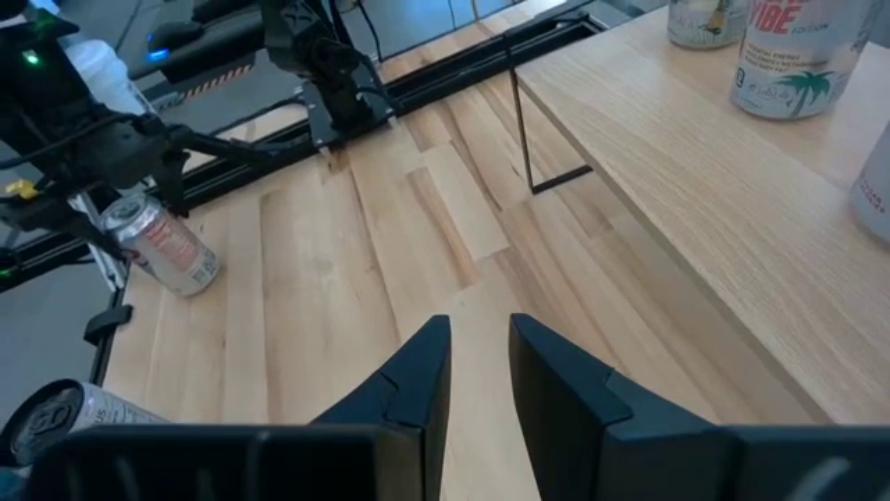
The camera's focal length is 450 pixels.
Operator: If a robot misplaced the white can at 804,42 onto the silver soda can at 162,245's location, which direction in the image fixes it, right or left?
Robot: Right.
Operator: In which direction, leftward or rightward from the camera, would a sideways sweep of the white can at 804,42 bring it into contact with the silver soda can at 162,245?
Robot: Leftward.
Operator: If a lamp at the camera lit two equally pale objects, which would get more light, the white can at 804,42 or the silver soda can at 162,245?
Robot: The white can.
